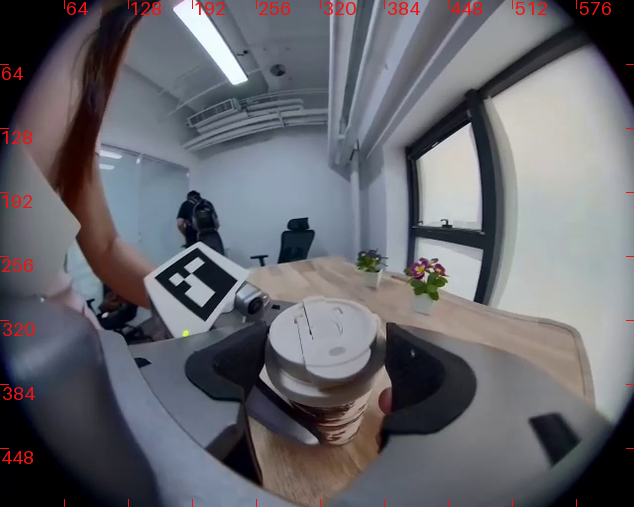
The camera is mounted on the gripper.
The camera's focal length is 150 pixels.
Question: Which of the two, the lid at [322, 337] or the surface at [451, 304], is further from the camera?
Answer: the surface at [451, 304]

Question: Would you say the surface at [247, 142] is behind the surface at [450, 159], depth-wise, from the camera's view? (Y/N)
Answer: Y

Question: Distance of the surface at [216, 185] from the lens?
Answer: 2.45 m

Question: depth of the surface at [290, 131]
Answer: 2.28 m

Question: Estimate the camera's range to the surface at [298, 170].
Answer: 2.42 m

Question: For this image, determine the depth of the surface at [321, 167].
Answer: 2.40 m

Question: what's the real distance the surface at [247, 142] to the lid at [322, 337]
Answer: 3.42 m

